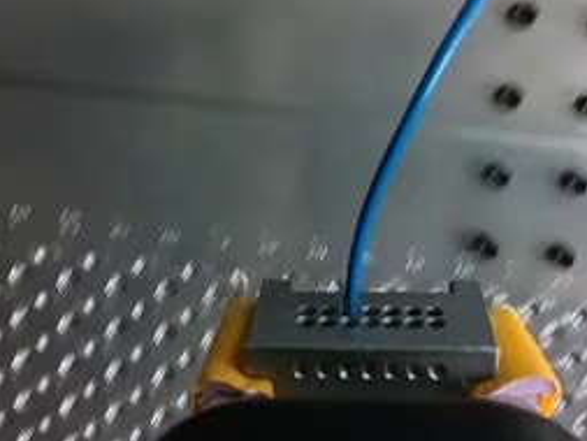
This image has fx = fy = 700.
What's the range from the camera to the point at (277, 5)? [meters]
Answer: The point at (277, 5) has a depth from the camera of 0.259 meters.
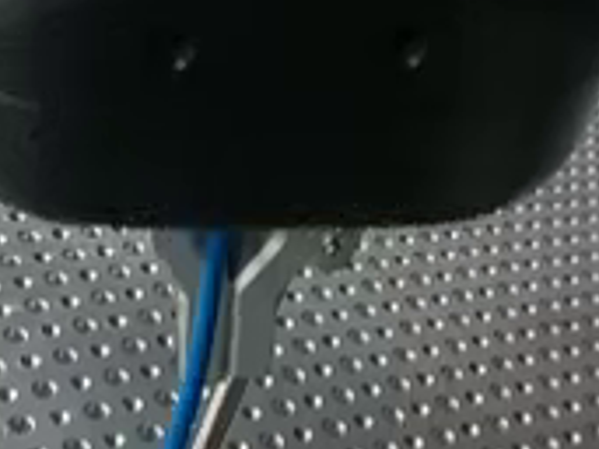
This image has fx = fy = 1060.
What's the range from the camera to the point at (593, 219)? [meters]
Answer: The point at (593, 219) has a depth from the camera of 0.599 meters.
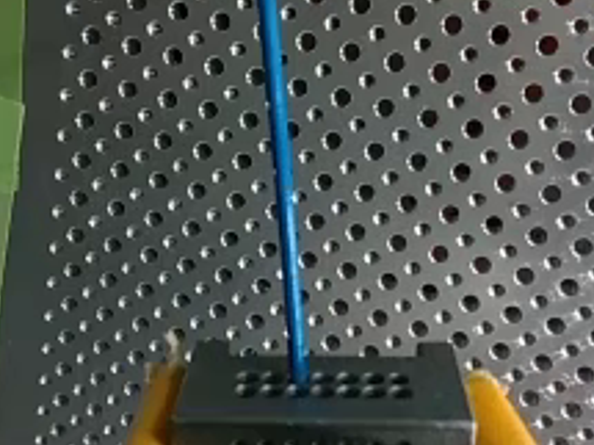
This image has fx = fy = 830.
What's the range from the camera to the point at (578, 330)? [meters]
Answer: The point at (578, 330) has a depth from the camera of 0.381 meters.
